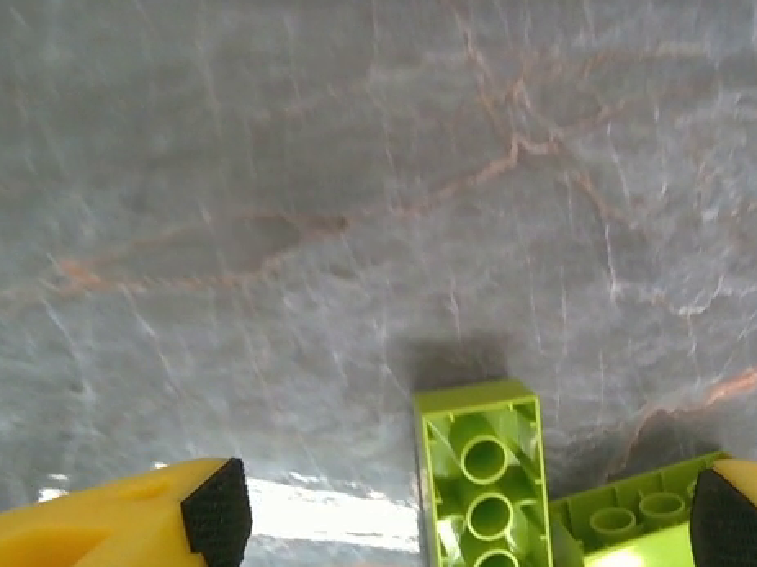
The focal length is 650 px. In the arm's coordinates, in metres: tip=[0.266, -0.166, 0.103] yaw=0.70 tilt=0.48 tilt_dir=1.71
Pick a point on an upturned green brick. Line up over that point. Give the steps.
Upturned green brick: at (486, 505)
Where the gripper would land: (388, 359)
Offset right in the picture ~ 0.024 m
Offset up in the picture ~ -0.040 m
Picture right, in the arm's axes = (cos(yaw), sin(yaw)) = (cos(0.70), sin(0.70)) = (0.765, 0.644)
Picture up, in the arm's axes = (-sin(yaw), cos(yaw)) = (-0.644, 0.765)
Move = offset right * picture right + offset up * picture up = 0.024 * (0.765, 0.644) + (-0.040) * (-0.644, 0.765) = (0.044, -0.015) m
Goal = tip + move = (0.266, -0.166) + (0.044, -0.015) = (0.310, -0.181) m
Length of the move = sqrt(0.044**2 + (-0.015)**2) = 0.046 m
Lined up to begin with (within 0.02 m)? 0.046 >= 0.02, so no
